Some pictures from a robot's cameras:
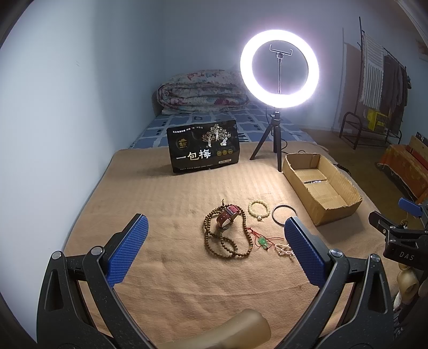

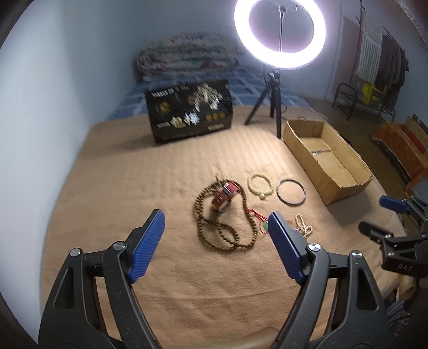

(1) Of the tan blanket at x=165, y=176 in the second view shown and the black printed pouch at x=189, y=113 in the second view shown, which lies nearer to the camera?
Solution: The tan blanket
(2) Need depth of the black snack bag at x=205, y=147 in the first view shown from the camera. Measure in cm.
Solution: Around 53.4 cm
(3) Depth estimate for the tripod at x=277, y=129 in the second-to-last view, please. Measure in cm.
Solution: Around 52.9 cm
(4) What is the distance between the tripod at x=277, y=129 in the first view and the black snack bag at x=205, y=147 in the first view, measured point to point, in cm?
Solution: Around 25.4 cm
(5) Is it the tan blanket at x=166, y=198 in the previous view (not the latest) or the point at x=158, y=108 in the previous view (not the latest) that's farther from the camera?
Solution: The point at x=158, y=108 in the previous view (not the latest)
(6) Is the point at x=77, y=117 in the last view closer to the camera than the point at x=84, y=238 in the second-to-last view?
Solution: No
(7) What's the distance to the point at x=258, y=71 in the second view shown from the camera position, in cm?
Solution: Around 124.0 cm
